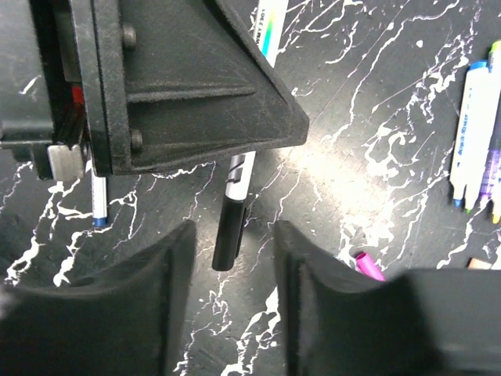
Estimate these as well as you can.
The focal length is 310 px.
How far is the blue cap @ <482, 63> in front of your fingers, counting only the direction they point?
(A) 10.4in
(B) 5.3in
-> B
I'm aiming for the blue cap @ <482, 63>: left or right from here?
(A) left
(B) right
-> B
